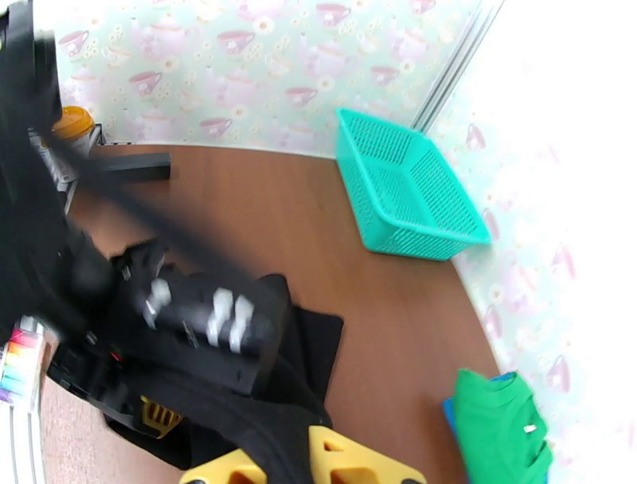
**Question:** Can you tell how far the blue garment at pixel <450, 410> is from the camera (centimetres)? Roughly is fine. Number only.
**Answer:** 41

**Question:** How far from the camera would you say the spot at <428, 240> is (centimetres)? Roughly is fine. Number only.
**Answer:** 53

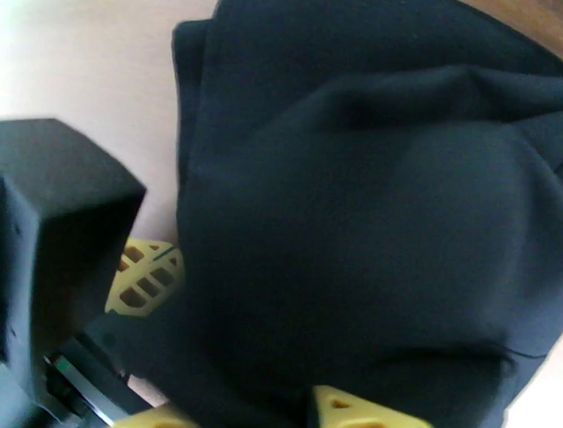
**Question:** Can you tell how far the black garment at pixel <378, 225> is from the camera (centimetres)? Roughly is fine. Number only.
**Answer:** 12

**Question:** How far from the camera would you say the spot at <308, 226> is (centimetres)? Roughly is fine. Number only.
**Answer:** 12

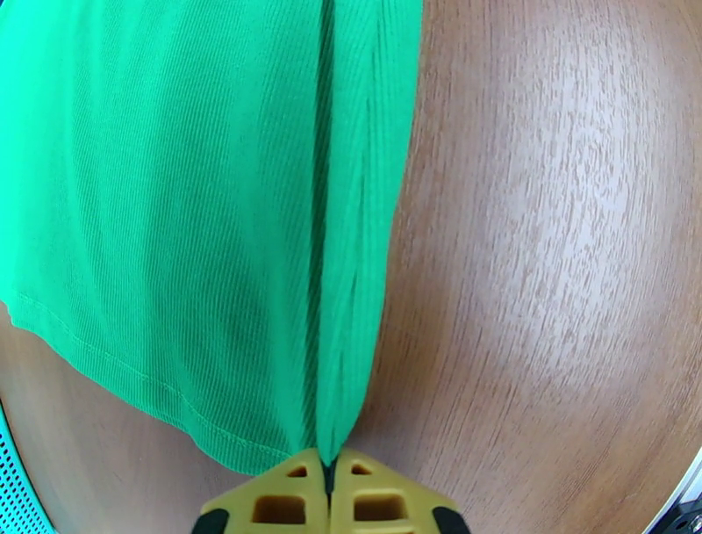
**Question:** Can you tell how far the green garment at pixel <202, 201> is from the camera (centimetres)? Roughly is fine. Number only.
**Answer:** 11

**Question:** How far from the camera would you say the spot at <153, 52> is (centimetres)? Roughly is fine. Number only.
**Answer:** 10

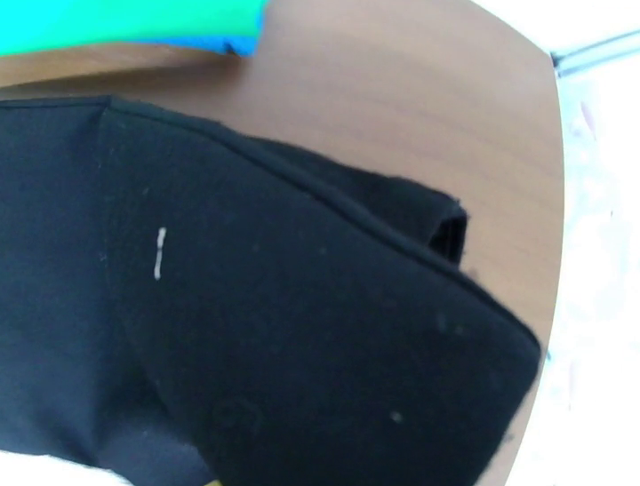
**Question:** Can you tell how far the blue garment at pixel <244, 43> is from the camera (centimetres)? Roughly is fine. Number only.
**Answer:** 20

**Question:** How far from the camera would you say the spot at <585, 90> is (centimetres)? Roughly is fine. Number only.
**Answer:** 36

